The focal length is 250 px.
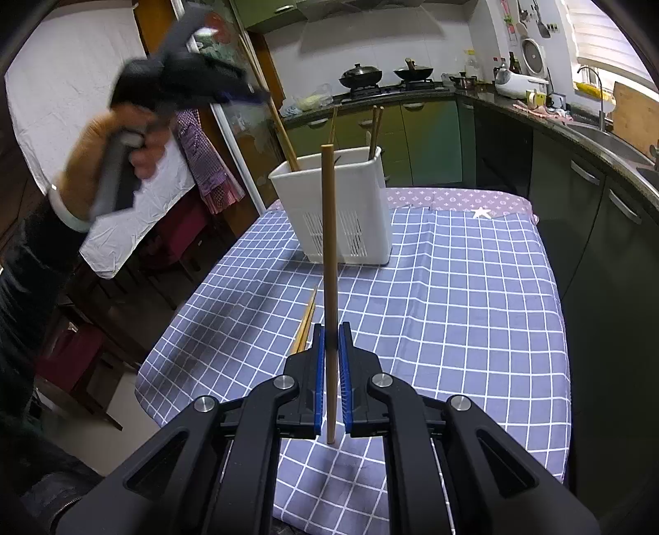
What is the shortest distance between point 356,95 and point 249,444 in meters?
1.97

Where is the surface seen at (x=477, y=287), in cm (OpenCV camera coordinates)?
(19.3, 2.0, 28.6)

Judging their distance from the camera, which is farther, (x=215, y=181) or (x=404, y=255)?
(x=215, y=181)

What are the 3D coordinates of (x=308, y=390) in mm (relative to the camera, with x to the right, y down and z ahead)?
(-6, 41, 81)

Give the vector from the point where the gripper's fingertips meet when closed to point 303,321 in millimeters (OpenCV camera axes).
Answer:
(-32, 28, 198)

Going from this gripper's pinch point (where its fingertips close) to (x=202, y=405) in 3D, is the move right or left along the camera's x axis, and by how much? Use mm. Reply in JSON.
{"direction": "left", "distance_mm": 41}

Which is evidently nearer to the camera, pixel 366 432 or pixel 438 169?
pixel 366 432

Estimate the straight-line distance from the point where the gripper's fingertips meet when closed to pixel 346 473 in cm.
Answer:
15.9

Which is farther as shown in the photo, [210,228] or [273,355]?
[210,228]

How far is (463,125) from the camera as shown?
4.243 ft

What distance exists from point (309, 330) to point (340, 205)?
0.531ft

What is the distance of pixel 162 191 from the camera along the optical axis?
3.336 feet

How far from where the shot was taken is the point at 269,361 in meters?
0.30

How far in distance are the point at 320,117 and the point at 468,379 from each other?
5.659 ft

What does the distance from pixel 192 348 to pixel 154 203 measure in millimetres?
977

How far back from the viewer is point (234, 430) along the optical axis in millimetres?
65

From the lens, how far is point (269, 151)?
1546mm

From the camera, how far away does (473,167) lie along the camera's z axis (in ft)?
4.46

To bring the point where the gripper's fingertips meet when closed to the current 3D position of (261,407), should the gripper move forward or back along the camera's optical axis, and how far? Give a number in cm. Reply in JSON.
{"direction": "back", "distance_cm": 6.1}

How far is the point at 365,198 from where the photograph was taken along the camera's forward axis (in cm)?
29.1

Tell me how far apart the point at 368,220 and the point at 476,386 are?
0.23 m

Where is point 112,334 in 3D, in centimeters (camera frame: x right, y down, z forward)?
(-135.2, 39.4, 113.5)

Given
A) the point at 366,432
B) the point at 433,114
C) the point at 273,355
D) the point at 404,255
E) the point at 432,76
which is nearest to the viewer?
the point at 366,432

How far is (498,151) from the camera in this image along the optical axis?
93.6cm

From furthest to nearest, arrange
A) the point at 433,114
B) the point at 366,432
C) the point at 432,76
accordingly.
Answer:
the point at 432,76, the point at 433,114, the point at 366,432

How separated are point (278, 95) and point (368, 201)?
2.02 metres

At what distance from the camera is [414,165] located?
165.4 centimetres
